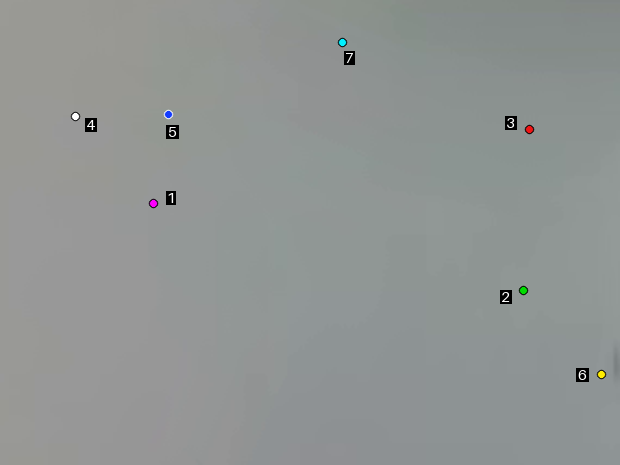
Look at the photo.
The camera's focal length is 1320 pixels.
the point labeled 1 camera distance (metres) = 0.468
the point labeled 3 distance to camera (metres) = 0.466
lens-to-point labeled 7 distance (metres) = 0.504
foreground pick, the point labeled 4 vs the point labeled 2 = point labeled 2
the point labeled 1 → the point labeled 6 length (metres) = 0.168
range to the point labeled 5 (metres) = 0.493
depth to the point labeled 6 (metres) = 0.401
